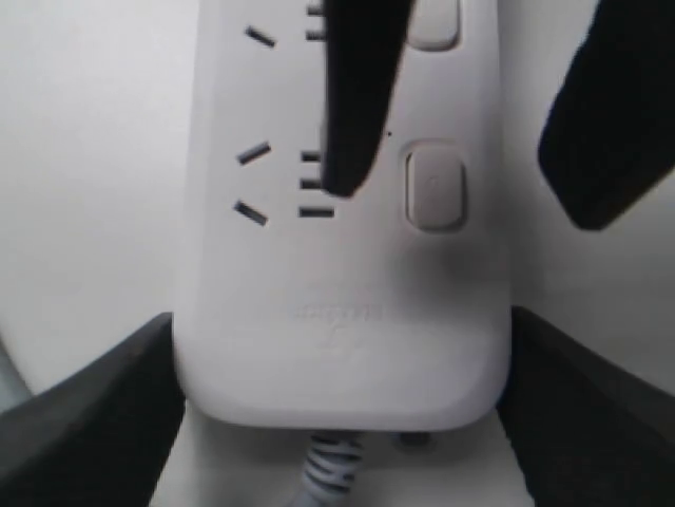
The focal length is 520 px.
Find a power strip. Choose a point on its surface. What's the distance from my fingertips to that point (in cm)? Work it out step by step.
Where the fingertips would meet: pixel (342, 368), depth ~ 12.0 cm
Power strip: pixel (338, 306), depth ~ 10.5 cm
Ahead = object depth - fingertip depth = 10.5 - 12.0 = -1.5 cm
Right of the fingertips ~ -0.1 cm
Down from the fingertips ~ -1.6 cm
Distance = sqrt(ahead**2 + right**2 + down**2) = sqrt((-1.5)**2 + (-0.1)**2 + (-1.6)**2) = 2.2 cm
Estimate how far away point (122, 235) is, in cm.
14.1
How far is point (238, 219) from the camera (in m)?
0.11
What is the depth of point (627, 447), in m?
0.06
